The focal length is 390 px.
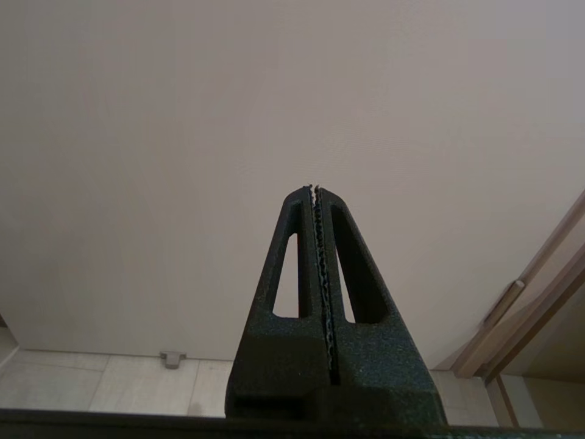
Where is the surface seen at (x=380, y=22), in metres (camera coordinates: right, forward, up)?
(0.094, 0.425, 0.212)

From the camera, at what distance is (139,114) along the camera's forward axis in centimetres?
49.1

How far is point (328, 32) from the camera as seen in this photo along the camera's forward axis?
0.432 metres

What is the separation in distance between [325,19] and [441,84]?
0.158 metres

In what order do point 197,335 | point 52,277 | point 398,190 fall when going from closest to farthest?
point 398,190 < point 52,277 < point 197,335

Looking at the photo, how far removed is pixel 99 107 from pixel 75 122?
4.2cm

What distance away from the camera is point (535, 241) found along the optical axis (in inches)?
25.14

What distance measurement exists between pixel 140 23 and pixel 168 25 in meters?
0.031

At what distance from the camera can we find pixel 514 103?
486 millimetres

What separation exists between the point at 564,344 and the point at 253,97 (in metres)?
0.766

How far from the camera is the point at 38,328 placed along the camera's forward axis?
79.2 cm

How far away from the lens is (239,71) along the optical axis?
0.457m

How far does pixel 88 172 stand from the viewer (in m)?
0.543

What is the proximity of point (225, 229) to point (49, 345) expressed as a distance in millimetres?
552

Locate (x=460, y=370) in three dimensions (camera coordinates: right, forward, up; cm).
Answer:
(37.7, 89.1, -33.8)

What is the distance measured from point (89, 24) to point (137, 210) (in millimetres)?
263

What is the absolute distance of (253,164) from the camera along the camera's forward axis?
1.773ft

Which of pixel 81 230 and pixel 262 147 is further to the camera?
pixel 81 230

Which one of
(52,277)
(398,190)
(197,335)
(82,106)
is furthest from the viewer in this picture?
(197,335)

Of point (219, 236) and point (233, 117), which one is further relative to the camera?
point (219, 236)

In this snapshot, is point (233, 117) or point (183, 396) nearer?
point (233, 117)

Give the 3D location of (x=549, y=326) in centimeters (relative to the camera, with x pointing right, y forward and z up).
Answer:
(47.8, 74.4, -19.9)

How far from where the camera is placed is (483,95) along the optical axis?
48.0 cm
